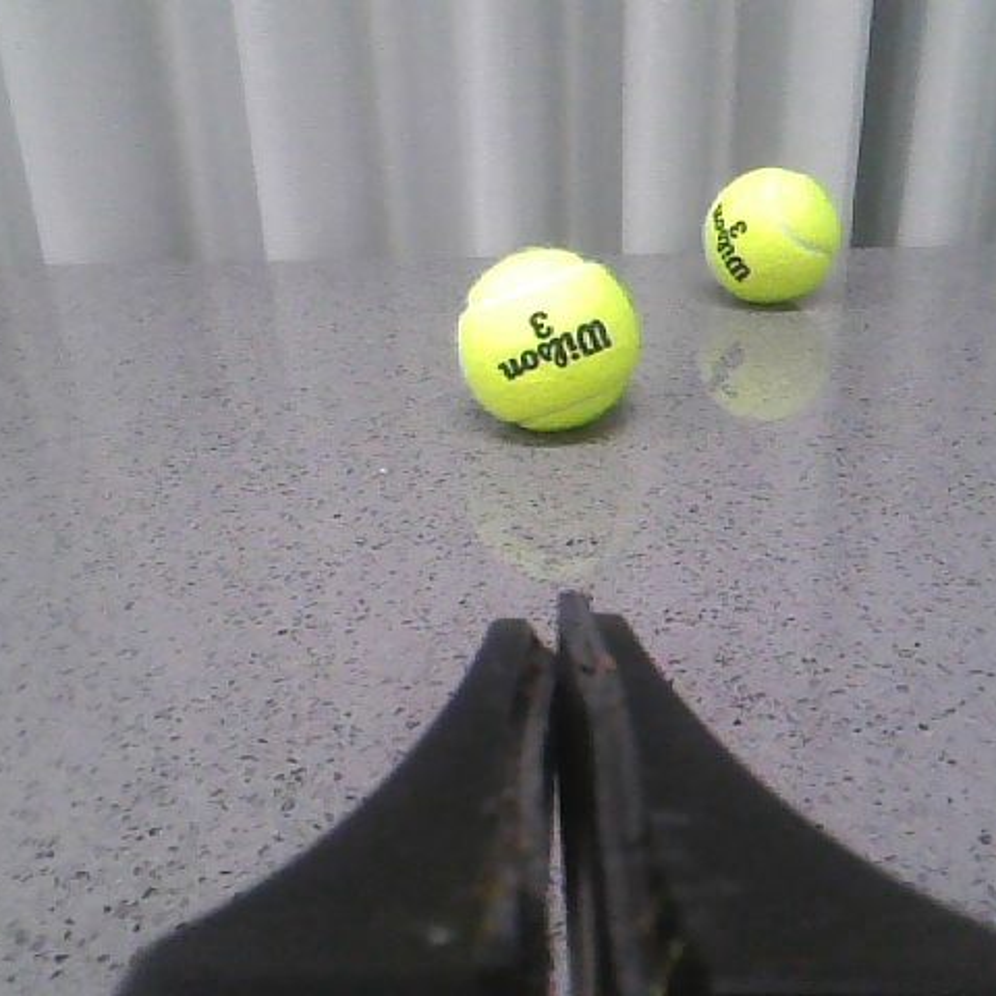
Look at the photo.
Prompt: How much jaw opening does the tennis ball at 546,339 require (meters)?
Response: roughly 0.063 meters

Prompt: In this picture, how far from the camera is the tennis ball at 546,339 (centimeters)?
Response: roughly 34.0 centimeters

